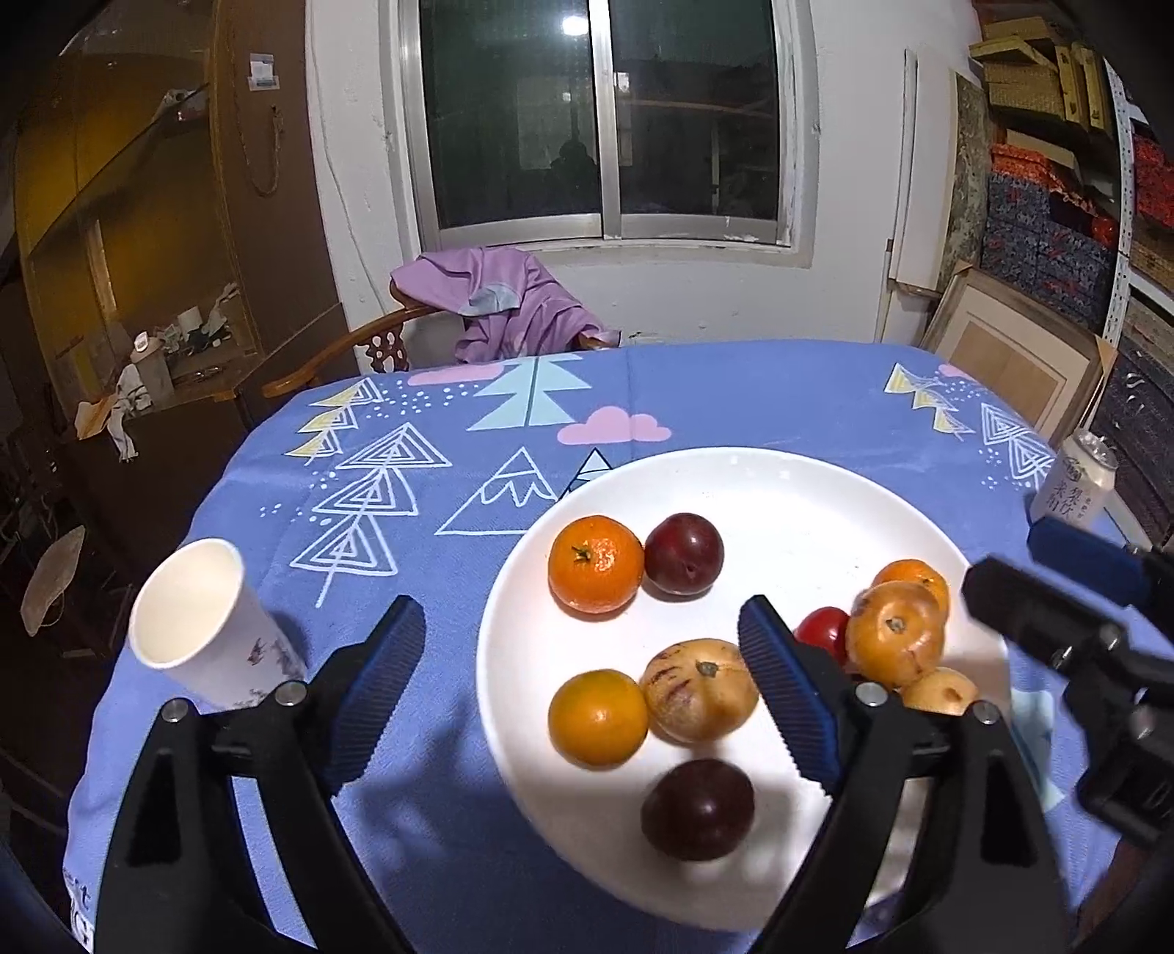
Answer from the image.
| the dark plum span across | 0.039 metres |
| real distance the mandarin at (594, 563) to the purple garment at (499, 308) | 0.811 metres |
| the mandarin width, estimated | 0.045 metres |
| the speckled yellow fruit z distance from camera | 0.147 metres |
| est. distance the speckled yellow fruit at (701, 689) to the white plate at (770, 476) | 0.158 metres |
| lens-to-dark plum distance | 0.205 metres |
